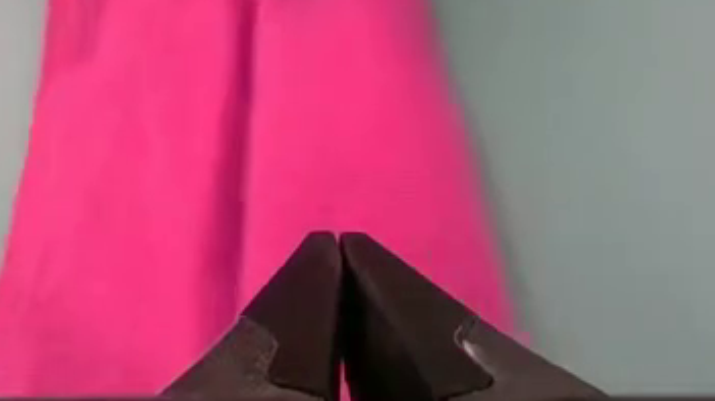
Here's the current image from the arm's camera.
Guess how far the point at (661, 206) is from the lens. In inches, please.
7.0
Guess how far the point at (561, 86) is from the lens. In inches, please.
8.0
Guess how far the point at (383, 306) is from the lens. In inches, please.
3.2
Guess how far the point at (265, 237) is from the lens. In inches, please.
7.7
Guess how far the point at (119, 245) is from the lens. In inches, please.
8.2
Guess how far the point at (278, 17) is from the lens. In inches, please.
9.4
